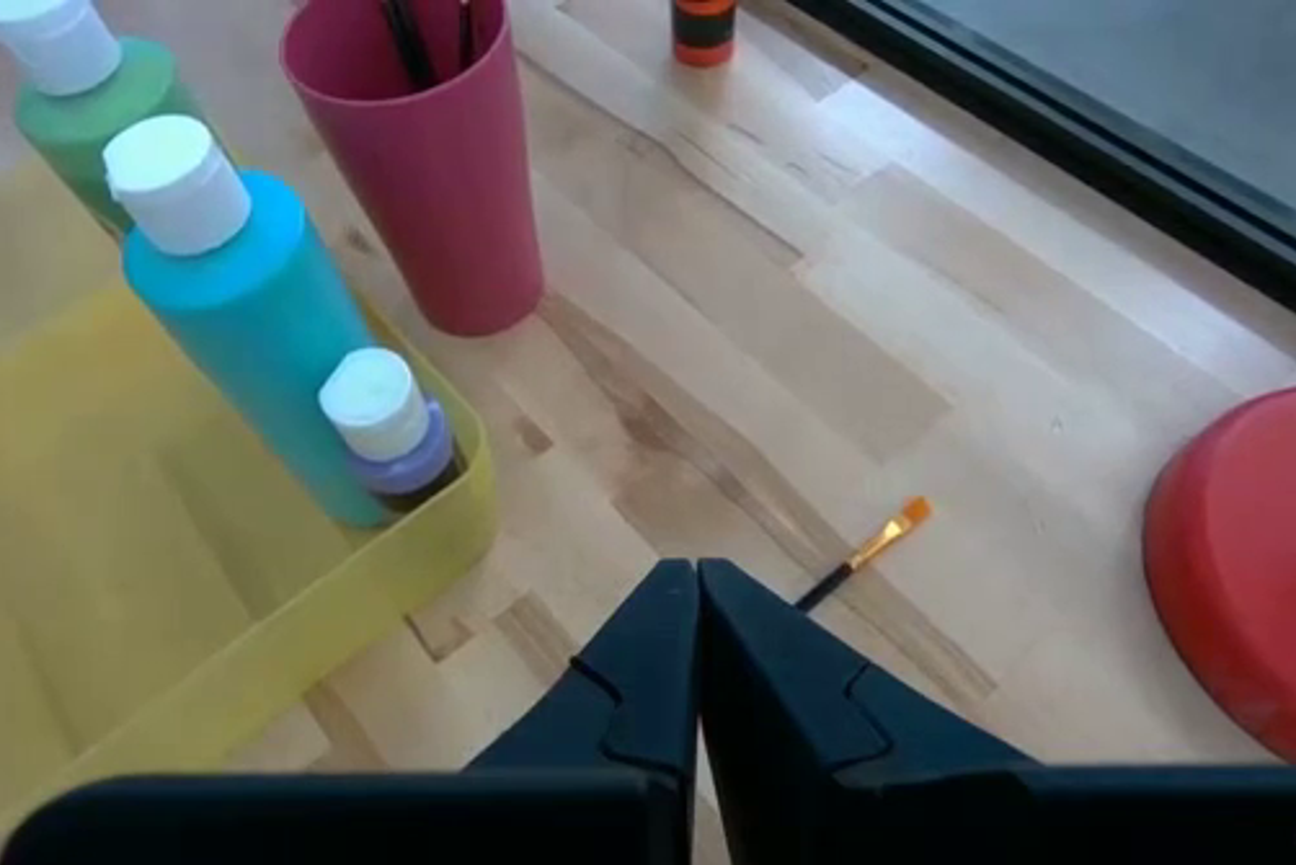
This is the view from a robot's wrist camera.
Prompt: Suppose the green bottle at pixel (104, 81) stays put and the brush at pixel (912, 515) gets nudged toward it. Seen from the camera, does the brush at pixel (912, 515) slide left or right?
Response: Left

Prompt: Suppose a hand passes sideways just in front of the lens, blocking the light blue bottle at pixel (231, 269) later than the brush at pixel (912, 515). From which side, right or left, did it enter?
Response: Right

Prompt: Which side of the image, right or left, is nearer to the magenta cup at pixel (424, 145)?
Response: Left

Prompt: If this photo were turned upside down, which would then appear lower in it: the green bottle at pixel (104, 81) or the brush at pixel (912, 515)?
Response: The green bottle

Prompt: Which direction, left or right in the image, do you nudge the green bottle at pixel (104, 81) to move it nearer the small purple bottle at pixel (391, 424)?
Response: Right

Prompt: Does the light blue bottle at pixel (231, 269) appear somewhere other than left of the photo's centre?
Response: No

